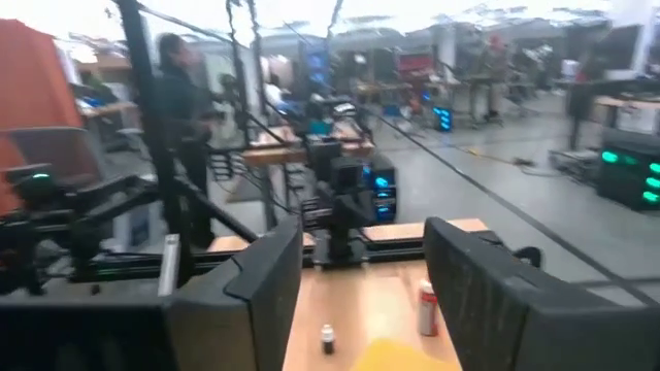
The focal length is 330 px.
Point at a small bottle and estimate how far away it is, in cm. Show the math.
Position in the image: (427, 321)
Endpoints: (428, 281), (428, 335)
Apparent size = 335 - 281 = 54 px
Real size ~ 9.0 cm
Depth = focal length * real size / apparent size = 330 * 9.0 / 54 = 55.0 cm
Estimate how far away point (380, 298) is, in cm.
65.1
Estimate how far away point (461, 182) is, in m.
3.652
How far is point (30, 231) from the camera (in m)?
0.603
